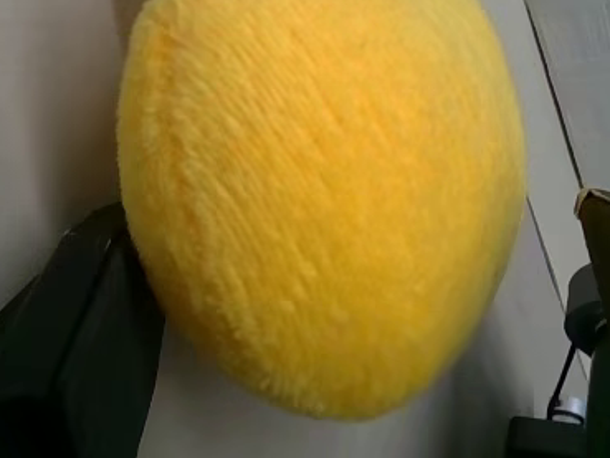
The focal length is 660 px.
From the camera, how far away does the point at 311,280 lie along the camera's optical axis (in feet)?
0.234

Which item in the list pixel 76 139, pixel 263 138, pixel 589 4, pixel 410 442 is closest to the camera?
pixel 263 138

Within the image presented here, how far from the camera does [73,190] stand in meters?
0.092

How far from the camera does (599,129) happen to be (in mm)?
320

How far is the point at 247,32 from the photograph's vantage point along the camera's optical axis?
70 millimetres

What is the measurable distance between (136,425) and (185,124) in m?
0.036

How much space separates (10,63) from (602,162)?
31.8 centimetres

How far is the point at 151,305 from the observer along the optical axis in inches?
3.29

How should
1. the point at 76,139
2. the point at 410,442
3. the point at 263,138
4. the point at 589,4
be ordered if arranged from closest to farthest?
1. the point at 263,138
2. the point at 76,139
3. the point at 410,442
4. the point at 589,4

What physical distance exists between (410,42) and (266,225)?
31mm

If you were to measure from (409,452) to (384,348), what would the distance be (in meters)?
0.108

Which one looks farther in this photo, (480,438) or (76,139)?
(480,438)

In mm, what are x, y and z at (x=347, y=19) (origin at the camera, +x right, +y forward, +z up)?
(5, 75, 25)

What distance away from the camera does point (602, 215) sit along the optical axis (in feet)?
0.318

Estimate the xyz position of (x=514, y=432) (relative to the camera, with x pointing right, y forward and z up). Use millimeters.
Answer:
(73, 231, -71)

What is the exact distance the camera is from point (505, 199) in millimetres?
92

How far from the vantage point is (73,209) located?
0.301 ft

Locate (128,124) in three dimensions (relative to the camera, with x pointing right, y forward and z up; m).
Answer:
(-0.020, 0.072, 0.012)

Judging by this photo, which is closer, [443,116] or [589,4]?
[443,116]

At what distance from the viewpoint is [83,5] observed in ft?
0.307

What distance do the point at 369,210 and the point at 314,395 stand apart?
0.023m

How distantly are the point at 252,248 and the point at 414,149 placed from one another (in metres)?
0.023

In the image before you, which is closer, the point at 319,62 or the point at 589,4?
the point at 319,62
